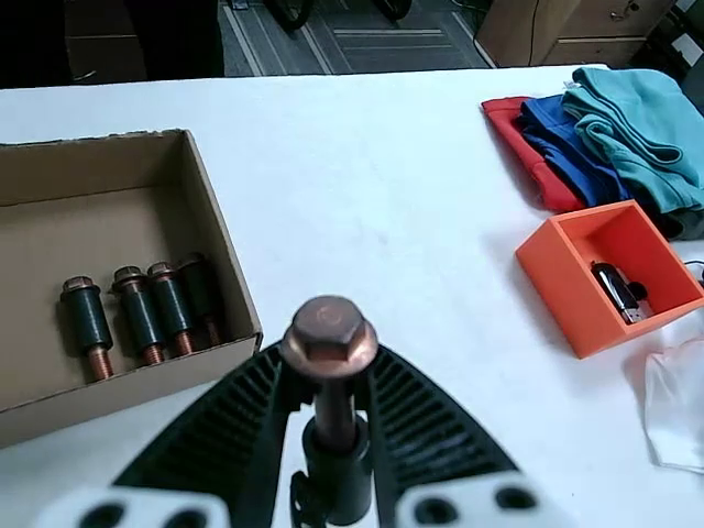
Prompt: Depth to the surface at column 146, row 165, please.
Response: I'd say 35.5 cm.

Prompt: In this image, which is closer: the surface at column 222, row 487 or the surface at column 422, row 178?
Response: The surface at column 222, row 487 is nearer.

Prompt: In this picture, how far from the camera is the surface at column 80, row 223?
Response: I'd estimate 33.9 cm.

